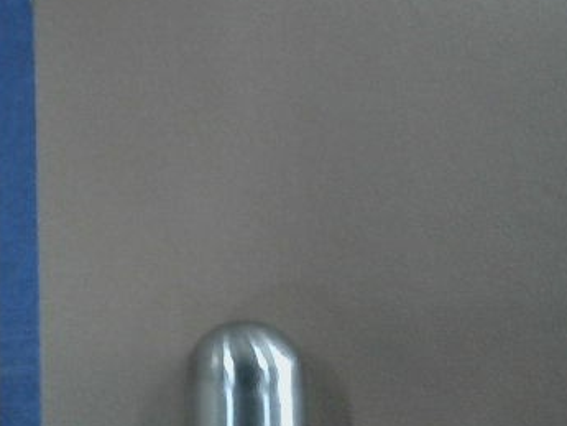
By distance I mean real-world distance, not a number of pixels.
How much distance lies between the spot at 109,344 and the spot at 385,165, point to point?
2.9in
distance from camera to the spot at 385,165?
6.9in
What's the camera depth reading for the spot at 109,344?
6.6in
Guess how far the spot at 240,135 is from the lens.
6.9in
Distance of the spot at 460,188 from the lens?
7.0in
